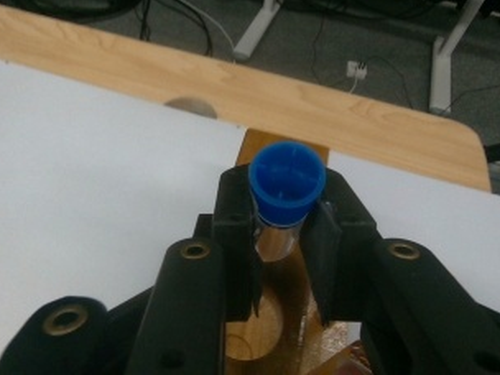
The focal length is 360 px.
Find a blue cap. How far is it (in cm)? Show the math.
Position in the image: (285, 170)
Edges: (287, 142), (287, 226)
Size in pixels = 226 - 142 = 84 px
Real size: about 2.0 cm
Distance from the camera = focal length * real size / size in pixels = 360 * 2.0 / 84 = 8.6 cm
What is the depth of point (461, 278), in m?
0.209
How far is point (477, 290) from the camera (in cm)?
20.5
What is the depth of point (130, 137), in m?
0.254
